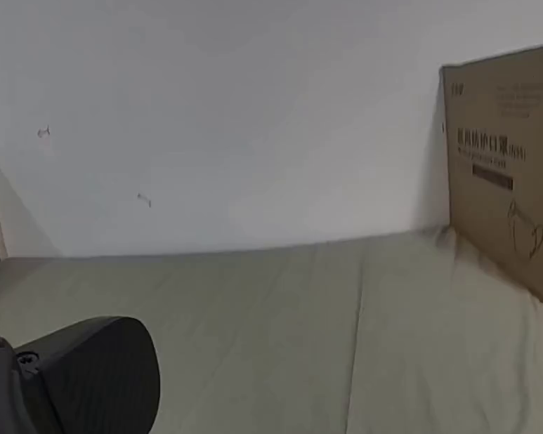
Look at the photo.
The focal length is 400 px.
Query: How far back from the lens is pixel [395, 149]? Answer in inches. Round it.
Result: 44 inches.
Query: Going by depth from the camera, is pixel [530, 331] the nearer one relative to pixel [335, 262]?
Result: Yes.
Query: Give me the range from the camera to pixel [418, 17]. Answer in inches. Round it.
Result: 40 inches.
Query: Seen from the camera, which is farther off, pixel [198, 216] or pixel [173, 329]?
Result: Pixel [198, 216].
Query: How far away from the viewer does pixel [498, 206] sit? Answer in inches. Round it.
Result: 32 inches.
